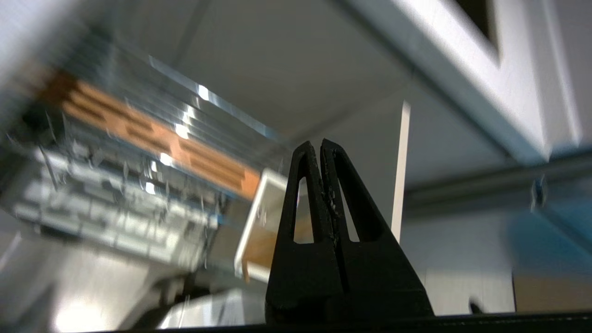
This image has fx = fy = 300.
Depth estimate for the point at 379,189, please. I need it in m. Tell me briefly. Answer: 0.396 m from the camera.
